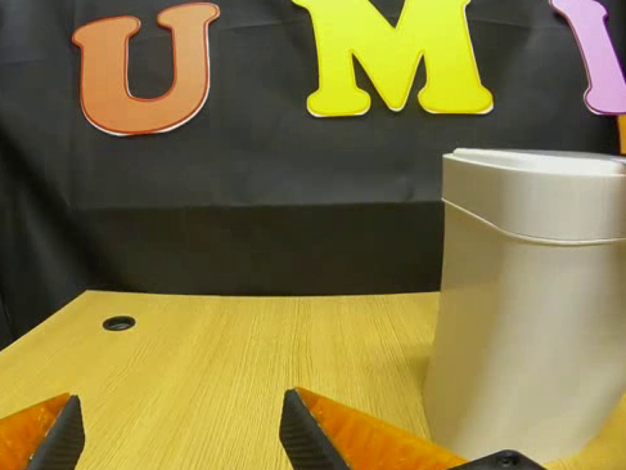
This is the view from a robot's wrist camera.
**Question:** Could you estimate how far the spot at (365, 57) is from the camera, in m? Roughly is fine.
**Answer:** 0.63 metres.

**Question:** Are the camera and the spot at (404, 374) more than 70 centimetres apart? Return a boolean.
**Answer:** False

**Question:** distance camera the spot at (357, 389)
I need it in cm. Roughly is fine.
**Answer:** 42 centimetres.

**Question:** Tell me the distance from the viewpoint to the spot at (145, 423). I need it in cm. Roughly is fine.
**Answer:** 33 centimetres.

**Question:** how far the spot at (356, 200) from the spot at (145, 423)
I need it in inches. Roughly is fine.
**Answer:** 19 inches.

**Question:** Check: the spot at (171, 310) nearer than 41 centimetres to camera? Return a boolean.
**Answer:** False

